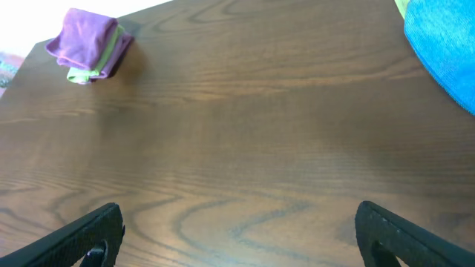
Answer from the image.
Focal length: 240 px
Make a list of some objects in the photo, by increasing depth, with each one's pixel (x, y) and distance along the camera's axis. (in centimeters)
blue cloth: [441, 33]; 32.9 cm
purple folded cloth: [84, 35]; 56.1 cm
green cloth: [74, 75]; 58.6 cm
purple folded cloth: [124, 40]; 63.5 cm

